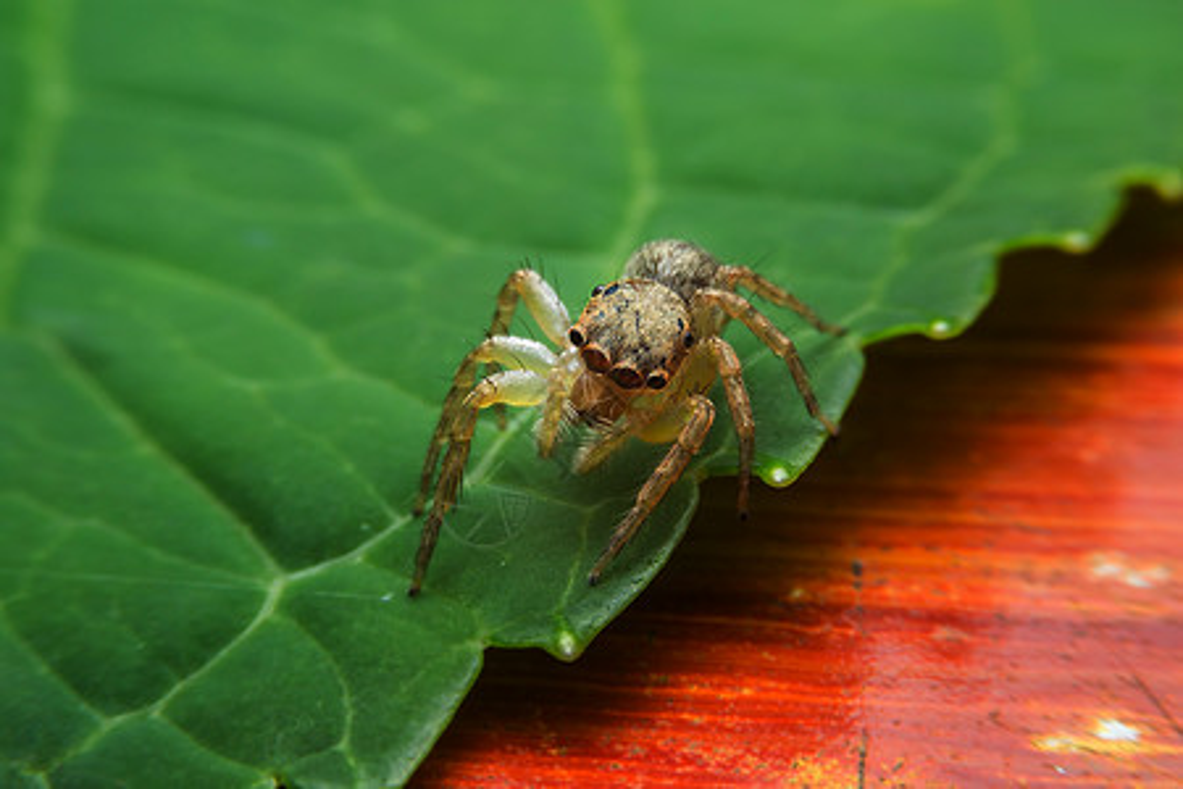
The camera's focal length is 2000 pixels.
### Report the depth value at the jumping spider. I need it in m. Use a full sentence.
The depth of the jumping spider is 0.053 m.

